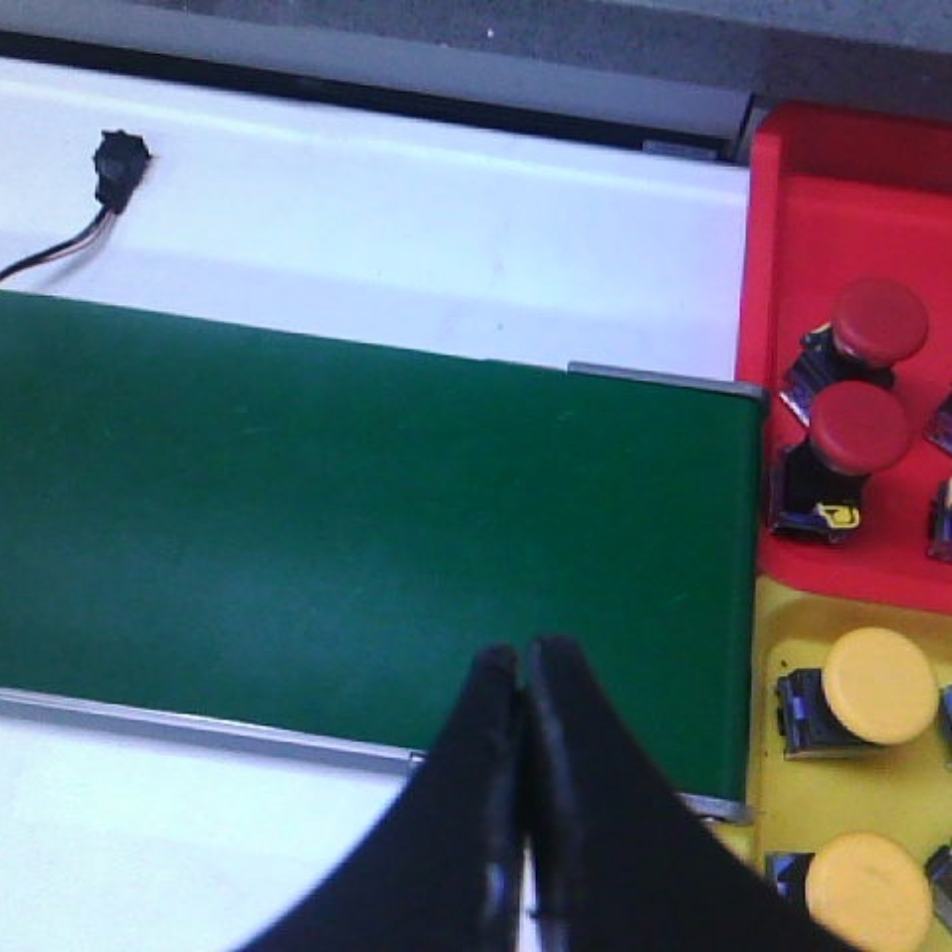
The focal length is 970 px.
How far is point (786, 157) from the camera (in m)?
0.497
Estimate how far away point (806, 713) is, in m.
0.359
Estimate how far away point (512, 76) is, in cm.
49.2
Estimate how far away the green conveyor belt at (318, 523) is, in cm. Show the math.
Actual span ~ 14.3 cm
Endpoints: (290, 727), (344, 344)
Apparent span = sqrt((344 - 290)**2 + (727 - 344)**2) = 387 px
Distance from the camera = focal length * actual span / apparent span = 970 * 14.3 / 387 = 35.8 cm
